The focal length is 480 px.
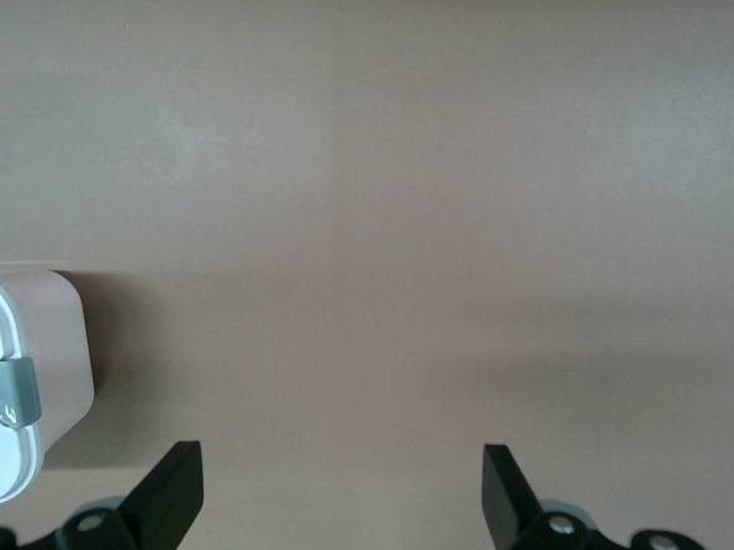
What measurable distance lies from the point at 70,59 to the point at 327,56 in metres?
0.287

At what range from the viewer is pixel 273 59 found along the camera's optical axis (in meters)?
0.531

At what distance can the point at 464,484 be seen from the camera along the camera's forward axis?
1.976ft

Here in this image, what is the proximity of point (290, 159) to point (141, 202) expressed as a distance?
0.183m

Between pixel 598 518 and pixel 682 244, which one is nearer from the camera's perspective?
pixel 682 244

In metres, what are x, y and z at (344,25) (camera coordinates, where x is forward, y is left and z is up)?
(0.522, 0.024, 0.272)

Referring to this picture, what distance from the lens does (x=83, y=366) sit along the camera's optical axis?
1.848ft

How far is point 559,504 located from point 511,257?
331mm

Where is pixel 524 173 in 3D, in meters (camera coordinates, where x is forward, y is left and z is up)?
(0.539, -0.180, 0.116)

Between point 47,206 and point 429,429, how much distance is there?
531 millimetres

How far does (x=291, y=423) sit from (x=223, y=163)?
32.6cm

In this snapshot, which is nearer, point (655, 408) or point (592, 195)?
point (592, 195)

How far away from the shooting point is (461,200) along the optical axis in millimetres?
547

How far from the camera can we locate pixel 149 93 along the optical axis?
0.542 meters

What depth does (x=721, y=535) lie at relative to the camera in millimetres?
600

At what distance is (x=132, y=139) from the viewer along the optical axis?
551mm

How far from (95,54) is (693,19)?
65.5 centimetres

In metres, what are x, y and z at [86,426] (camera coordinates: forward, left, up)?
(0.610, 0.357, -0.193)

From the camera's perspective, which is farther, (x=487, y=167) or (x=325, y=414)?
(x=325, y=414)

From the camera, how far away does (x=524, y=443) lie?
0.590 metres

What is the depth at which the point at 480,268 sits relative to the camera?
0.558 meters
